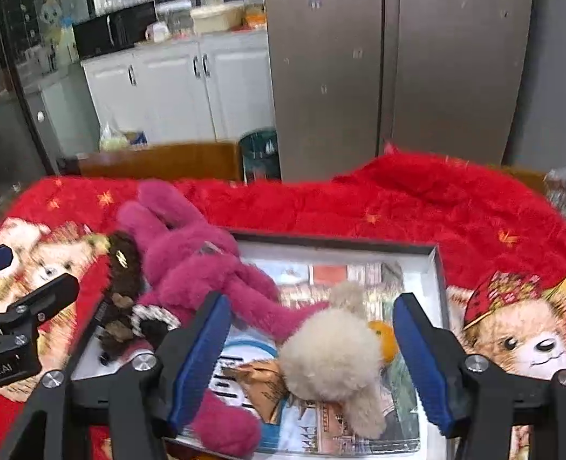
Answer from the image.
Compute the depth of the tray @ <435, 262> in camera coordinates.
A: 93 centimeters
B: 16 centimeters
C: 29 centimeters
D: 52 centimeters
Answer:
C: 29 centimeters
Depth order question: does pixel <312, 53> come after pixel <121, 220> going away from the camera?
A: No
B: Yes
Answer:
B: Yes
depth check: pixel <298, 119> vs pixel <421, 78>, which is farther
A: pixel <298, 119>
B: pixel <421, 78>
Answer:
A: pixel <298, 119>
Estimate how far pixel <243, 86> lies from the tray @ <435, 262> in the physical scene.
A: 150 centimeters
B: 474 centimeters
C: 267 centimeters
Answer:
A: 150 centimeters
